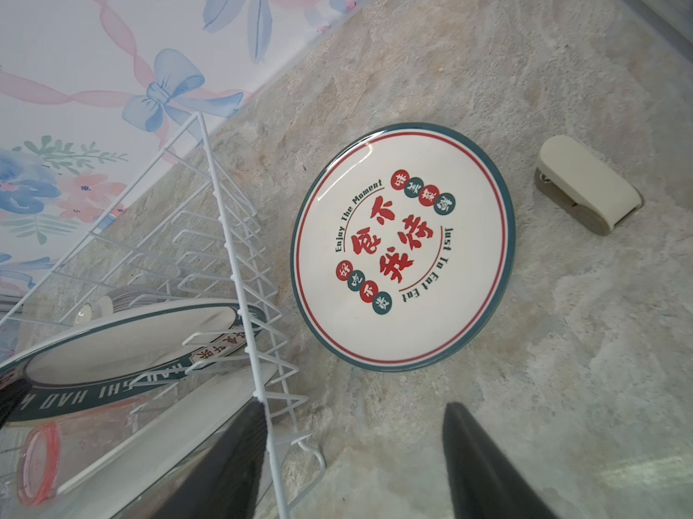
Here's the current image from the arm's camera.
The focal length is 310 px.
[request] How far ahead of the fingertips, along the approach axis, is the rack near (200, 256)?
A) 12.4 inches B) 2.6 inches C) 5.6 inches
[reply] A
[request] which way to nudge the arm for the rack near (200, 256), left or right
A) right B) left
[reply] B
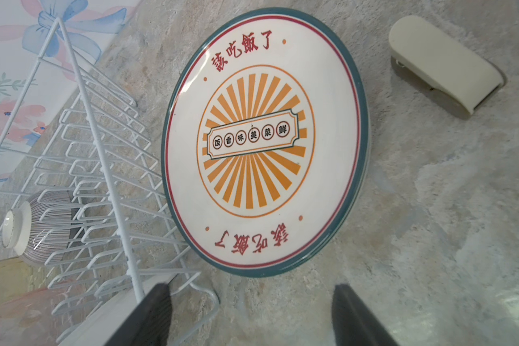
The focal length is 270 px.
[request] How far ahead of the fingertips, along the approach axis, is the top plate near (267, 125)?
A) 6.0 inches B) 11.0 inches
[reply] A
[request] which way to nudge the arm for the top plate near (267, 125), left or right
A) left B) right
[reply] B
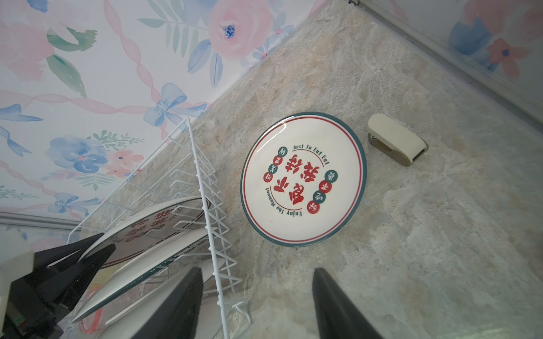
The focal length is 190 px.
[request] How far ahead of the fingertips, along the approach axis, is the rack near (189, 178)?
A) 13.9 inches B) 32.2 inches C) 21.1 inches
[reply] A
[request] which way to nudge the arm for the lettered white plate near (304, 167), left or right
A) left B) right
[reply] B
